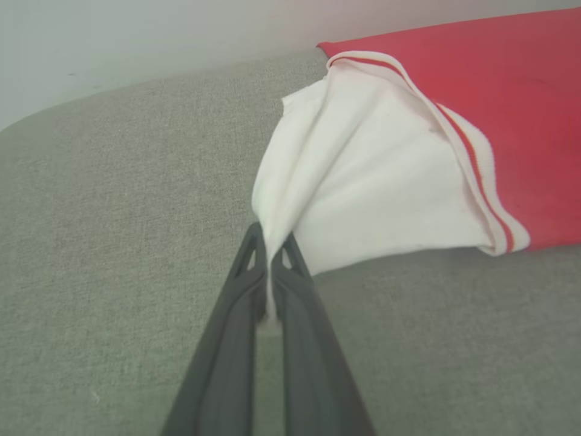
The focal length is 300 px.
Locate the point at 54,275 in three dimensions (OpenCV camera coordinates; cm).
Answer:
(-14.2, 3.5, 17.0)

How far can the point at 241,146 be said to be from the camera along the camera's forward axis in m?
0.208

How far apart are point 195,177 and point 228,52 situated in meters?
0.328

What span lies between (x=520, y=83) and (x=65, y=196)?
335mm

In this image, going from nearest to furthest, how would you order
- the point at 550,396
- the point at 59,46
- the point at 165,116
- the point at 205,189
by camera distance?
the point at 550,396 < the point at 205,189 < the point at 165,116 < the point at 59,46

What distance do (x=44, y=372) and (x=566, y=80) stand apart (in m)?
0.374

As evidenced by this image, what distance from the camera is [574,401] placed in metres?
0.117

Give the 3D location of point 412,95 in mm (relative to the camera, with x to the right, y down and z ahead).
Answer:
(65, -65, 155)

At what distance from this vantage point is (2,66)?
0.395 m

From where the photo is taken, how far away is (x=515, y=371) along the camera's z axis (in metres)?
0.125

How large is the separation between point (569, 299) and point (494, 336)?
1.70 inches

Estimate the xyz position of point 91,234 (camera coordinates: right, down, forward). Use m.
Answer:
(-0.127, 0.010, 0.182)

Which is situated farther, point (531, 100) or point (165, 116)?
point (165, 116)

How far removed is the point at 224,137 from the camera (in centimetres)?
21.5

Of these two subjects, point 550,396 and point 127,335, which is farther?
point 127,335

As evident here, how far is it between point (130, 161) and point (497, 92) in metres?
0.266

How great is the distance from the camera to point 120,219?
0.185 m

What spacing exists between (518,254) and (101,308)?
0.221m

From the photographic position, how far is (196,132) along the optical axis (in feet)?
0.733

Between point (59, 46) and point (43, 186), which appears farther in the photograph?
point (59, 46)

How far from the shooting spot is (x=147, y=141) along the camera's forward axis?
225 mm

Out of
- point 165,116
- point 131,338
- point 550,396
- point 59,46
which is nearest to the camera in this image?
point 550,396

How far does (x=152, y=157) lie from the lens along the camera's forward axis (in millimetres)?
213
